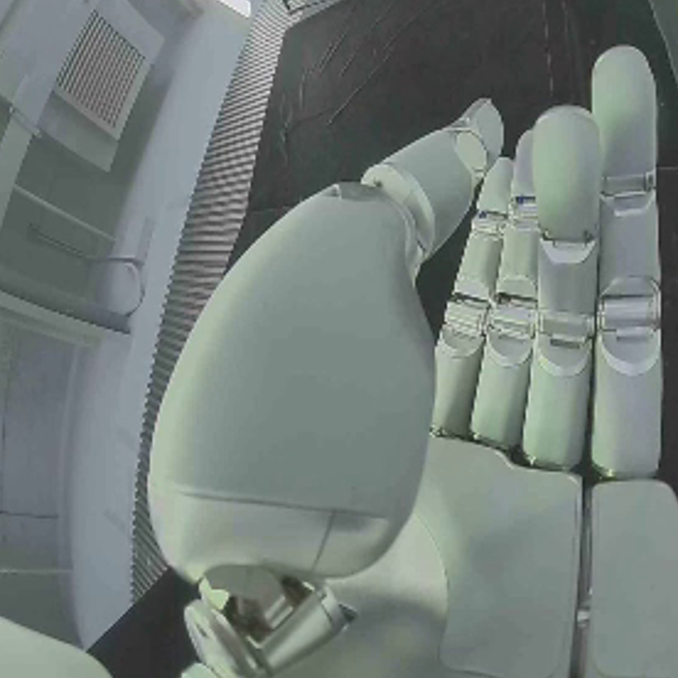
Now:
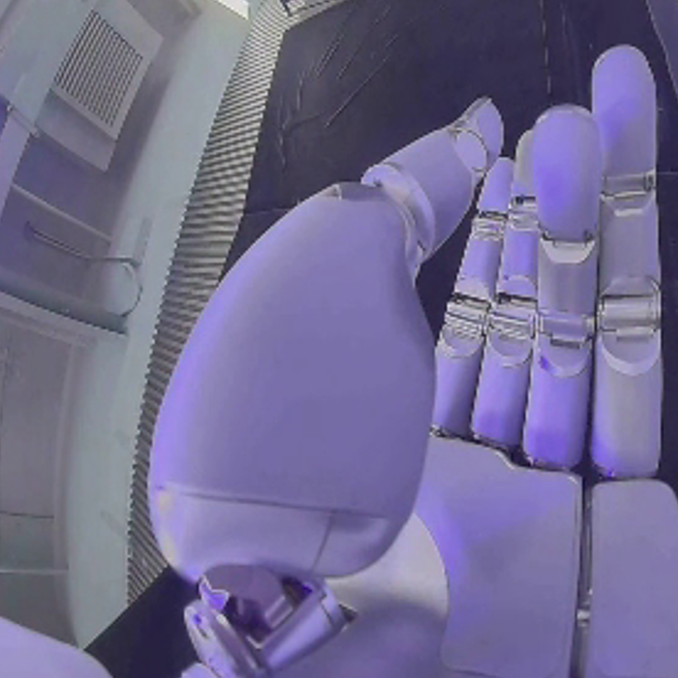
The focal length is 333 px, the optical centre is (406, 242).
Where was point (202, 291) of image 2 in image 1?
[205, 290]
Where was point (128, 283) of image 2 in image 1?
[132, 283]
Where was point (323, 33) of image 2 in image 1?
[324, 31]
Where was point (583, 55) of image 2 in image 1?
[584, 52]
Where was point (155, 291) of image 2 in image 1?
[158, 290]
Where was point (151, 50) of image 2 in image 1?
[152, 50]
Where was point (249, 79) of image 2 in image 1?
[250, 79]
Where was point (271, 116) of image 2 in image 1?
[273, 115]
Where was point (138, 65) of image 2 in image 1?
[140, 65]
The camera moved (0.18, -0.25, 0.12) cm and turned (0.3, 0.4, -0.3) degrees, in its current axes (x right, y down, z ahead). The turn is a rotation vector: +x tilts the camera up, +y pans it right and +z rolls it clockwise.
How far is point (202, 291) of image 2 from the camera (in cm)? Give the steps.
Same point in image 1: (205, 290)
Lens distortion: too large to triangulate
Depth ~ 104.5 cm
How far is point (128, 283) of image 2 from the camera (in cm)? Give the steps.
Same point in image 1: (132, 283)
Lens distortion: too large to triangulate
Depth ~ 126.5 cm
